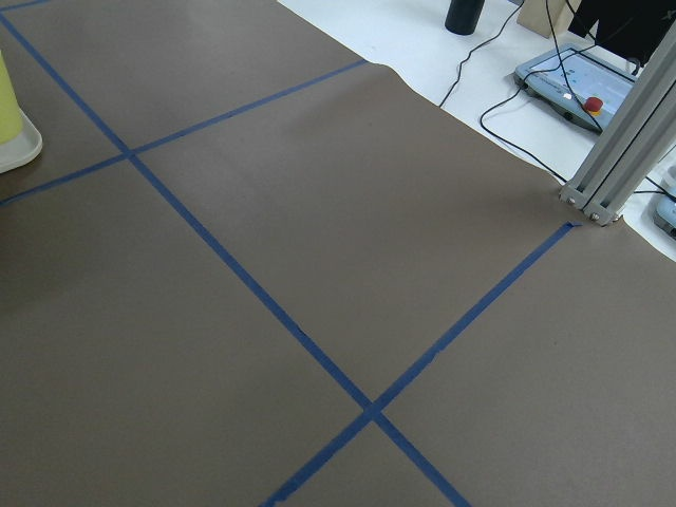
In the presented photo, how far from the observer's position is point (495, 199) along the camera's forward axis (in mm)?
597

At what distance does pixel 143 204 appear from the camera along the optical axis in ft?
1.714

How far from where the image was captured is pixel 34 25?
2.359ft

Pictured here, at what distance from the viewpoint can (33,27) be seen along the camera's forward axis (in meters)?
0.715

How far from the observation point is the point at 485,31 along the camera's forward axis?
1128mm

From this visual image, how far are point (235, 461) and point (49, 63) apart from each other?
0.599 m

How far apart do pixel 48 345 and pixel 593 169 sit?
0.581 meters

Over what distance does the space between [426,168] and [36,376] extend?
0.468 m

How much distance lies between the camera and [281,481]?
1.195ft

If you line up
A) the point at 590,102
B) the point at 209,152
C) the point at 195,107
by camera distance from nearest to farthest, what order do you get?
the point at 209,152 → the point at 195,107 → the point at 590,102

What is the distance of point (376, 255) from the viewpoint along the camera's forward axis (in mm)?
517

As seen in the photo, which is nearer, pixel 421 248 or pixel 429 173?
pixel 421 248

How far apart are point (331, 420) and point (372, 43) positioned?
0.849 m

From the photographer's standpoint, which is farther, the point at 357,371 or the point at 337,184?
the point at 337,184

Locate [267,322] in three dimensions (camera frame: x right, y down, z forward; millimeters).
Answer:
(-66, 65, 449)

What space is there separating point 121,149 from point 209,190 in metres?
0.124

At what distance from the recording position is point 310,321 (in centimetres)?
45.5

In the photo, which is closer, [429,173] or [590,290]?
[590,290]

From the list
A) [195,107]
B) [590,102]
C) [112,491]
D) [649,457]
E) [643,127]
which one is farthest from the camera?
[590,102]

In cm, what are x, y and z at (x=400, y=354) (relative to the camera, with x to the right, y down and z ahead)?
(5.6, 9.3, 44.5)

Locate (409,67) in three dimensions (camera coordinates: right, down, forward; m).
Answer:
(0.141, -0.372, 0.981)

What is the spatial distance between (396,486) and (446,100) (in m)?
0.739

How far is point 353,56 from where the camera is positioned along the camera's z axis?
2.543ft
